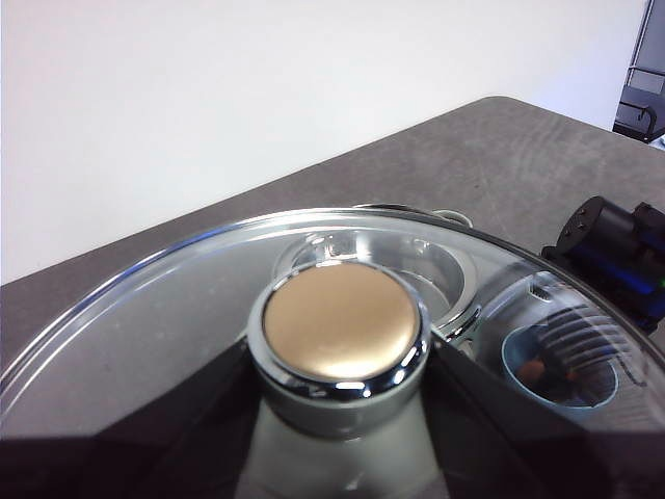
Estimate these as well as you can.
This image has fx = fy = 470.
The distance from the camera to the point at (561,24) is 122.0cm.
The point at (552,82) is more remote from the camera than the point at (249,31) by 52.9cm.
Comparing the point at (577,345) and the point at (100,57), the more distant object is the point at (100,57).
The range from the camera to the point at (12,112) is 66.2cm.
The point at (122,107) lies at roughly 74.2cm from the camera.
